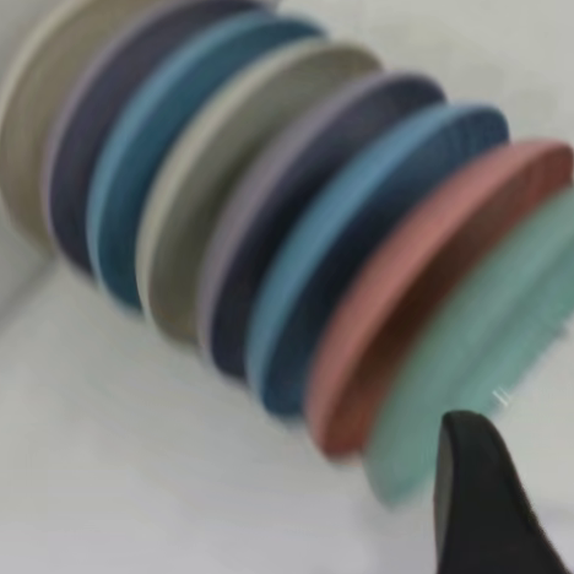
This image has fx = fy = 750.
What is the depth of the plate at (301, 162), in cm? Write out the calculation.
Physical span ≈ 14.8 cm
Edges: (200, 337), (389, 73)
Span in the image = √((389 - 200)² + (337 - 73)²) = 325 px
Depth = focal length × physical span / span in the image = 750 × 14.8 / 325 = 34.2 cm
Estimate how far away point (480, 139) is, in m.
0.36
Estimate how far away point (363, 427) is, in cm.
42.8
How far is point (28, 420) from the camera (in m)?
0.55
